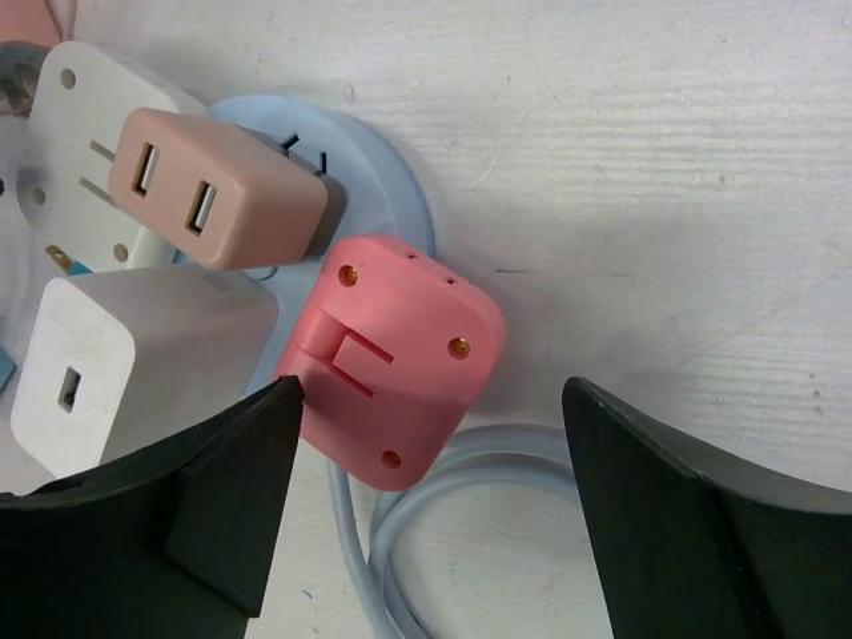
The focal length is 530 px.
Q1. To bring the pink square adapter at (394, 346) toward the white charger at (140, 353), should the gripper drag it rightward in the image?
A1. no

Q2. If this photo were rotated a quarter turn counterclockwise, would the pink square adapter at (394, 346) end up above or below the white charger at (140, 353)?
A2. above

